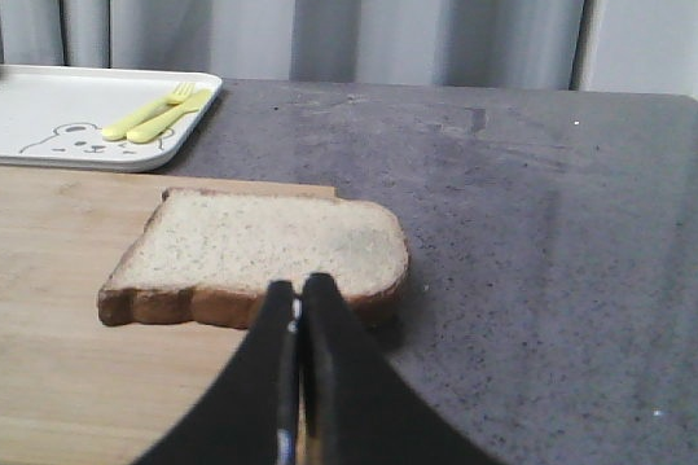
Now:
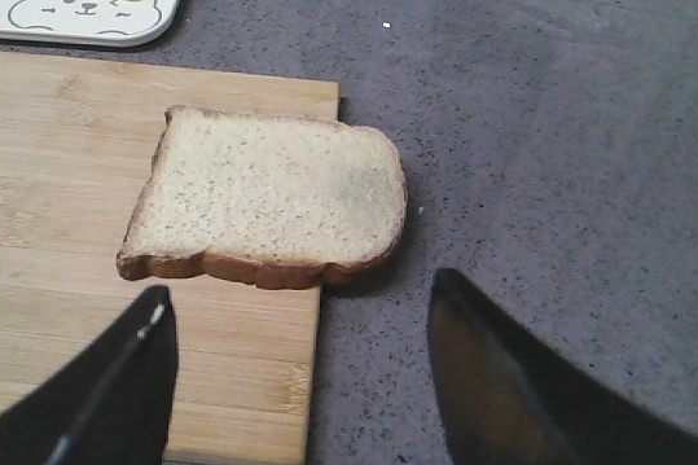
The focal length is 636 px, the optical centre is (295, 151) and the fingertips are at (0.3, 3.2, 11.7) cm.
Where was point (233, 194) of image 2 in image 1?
[228, 246]
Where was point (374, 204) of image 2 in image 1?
[375, 254]
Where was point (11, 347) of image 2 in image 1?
out of view
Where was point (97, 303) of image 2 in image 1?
[71, 345]
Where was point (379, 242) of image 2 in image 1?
[382, 282]
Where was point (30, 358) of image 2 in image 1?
out of view
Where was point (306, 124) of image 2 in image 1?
[303, 199]
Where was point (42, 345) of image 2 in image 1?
[1, 379]
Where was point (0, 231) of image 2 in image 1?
out of view
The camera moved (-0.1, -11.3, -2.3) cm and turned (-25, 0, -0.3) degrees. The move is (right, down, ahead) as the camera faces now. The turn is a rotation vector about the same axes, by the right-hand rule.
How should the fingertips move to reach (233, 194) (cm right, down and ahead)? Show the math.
Same point in image 1: (228, 246)
Lens distortion: small
Corrected for the turn = (228, 246) rotated by (25, 0, 0.3) degrees = (226, -38)
Disparity in y = -38 - 194 = -232 px
Pixels from centre = -38 - 151 = -189 px
Depth = (focal length * move down - pixels from centre * move ahead) / disparity = (636 * (-11.3) - (-189) * (-2.3)) / (-232) = (-7186.8 - 434.7) / (-232) = -7621.5 / (-232) = 32.9 cm
Right of the camera = (x - centre x) * depth / focal length = (233 - 295) * 32.9 / 636 = -3.2 cm
Down from the camera = (y - centre y) * depth / focal length = (194 - 151) * 32.9 / 636 = 2.2 cm
Offset = (right, down, depth) - fingertips = (-3.2, 2.2, 32.9) - (0.3, 3.2, 11.7) = (-3.5, -1.0, 21.2) cm
Would closing now pinch that exact spot? no
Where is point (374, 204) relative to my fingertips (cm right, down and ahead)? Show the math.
Same point in image 1: (375, 254)
Lens distortion: small
Corrected for the turn = (375, 254) rotated by (25, 0, 0.3) degrees = (377, -29)
Disparity in y = -29 - 204 = -233 px
Pixels from centre = -29 - 151 = -180 px
Depth = (focal length * move down - pixels from centre * move ahead) / disparity = (636 * (-11.3) - (-180) * (-2.3)) / (-233) = (-7186.8 - 414) / (-233) = -7600.8 / (-233) = 32.6 cm
Right of the camera = (x - centre x) * depth / focal length = (374 - 295) * 32.6 / 636 = 4.0 cm
Down from the camera = (y - centre y) * depth / focal length = (204 - 151) * 32.6 / 636 = 2.7 cm
Offset = (right, down, depth) - fingertips = (4.0, 2.7, 32.6) - (0.3, 3.2, 11.7) = (3.7, -0.5, 20.9) cm
Would closing now pinch that exact spot? no
